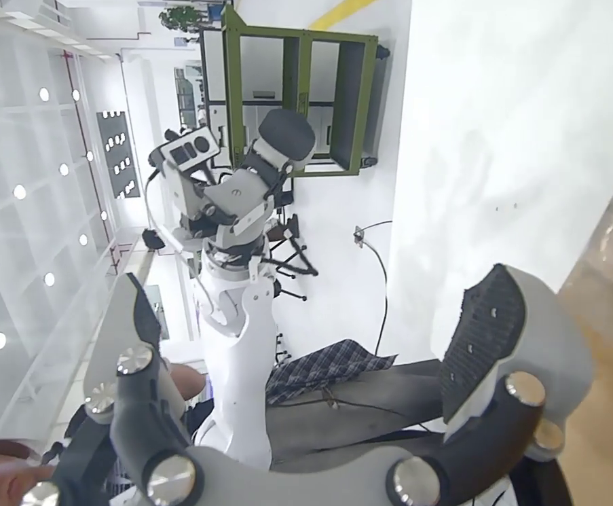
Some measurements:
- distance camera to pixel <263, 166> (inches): 12.1
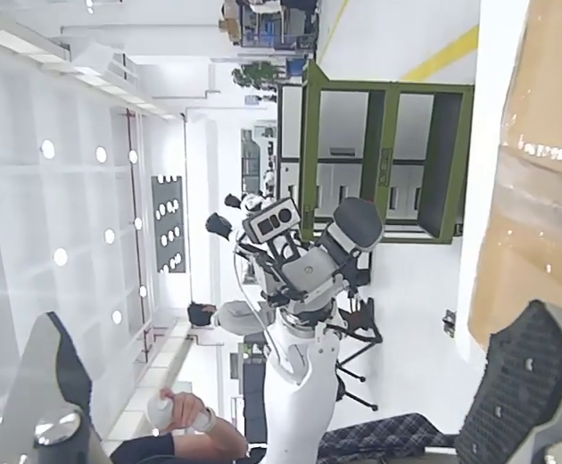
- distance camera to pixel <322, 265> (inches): 18.2
